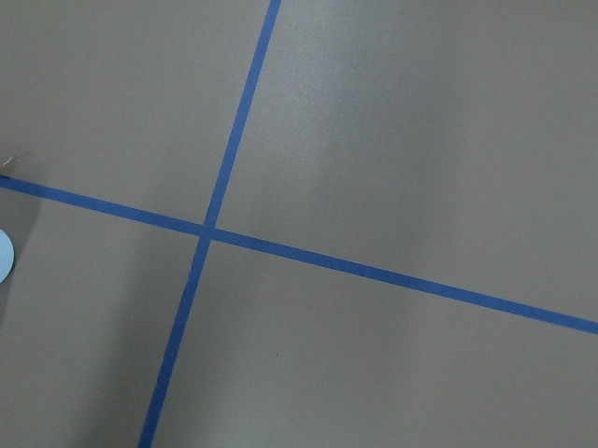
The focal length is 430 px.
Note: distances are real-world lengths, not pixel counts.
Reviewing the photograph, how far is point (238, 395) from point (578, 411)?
0.285 m

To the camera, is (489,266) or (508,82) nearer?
(489,266)

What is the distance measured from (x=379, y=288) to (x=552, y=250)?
16.2 cm

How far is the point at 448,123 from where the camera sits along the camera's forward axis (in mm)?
402

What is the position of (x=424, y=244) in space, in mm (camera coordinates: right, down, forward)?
(110, 19, 379)

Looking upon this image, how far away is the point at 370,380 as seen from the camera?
0.355 metres

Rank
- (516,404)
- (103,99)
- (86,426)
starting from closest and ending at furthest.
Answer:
(86,426)
(516,404)
(103,99)

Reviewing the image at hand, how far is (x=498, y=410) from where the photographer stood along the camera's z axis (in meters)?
0.357

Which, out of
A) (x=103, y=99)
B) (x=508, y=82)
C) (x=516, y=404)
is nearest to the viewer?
(x=516, y=404)

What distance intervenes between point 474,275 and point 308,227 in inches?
5.93

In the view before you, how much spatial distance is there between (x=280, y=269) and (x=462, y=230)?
0.165 metres

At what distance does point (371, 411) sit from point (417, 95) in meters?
0.283

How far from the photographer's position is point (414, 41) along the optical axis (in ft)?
1.364

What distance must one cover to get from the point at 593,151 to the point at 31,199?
510mm

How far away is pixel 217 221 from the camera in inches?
14.66

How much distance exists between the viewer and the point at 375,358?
1.176ft

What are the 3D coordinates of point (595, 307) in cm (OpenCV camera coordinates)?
(26.1, 7.5, 37.8)

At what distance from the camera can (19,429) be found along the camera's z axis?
33.2 cm

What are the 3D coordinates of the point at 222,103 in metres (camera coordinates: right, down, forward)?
(-0.070, -0.109, 0.393)

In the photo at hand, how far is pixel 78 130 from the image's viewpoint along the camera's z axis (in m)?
0.380

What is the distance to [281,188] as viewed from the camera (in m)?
0.381

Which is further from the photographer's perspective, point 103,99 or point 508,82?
point 508,82
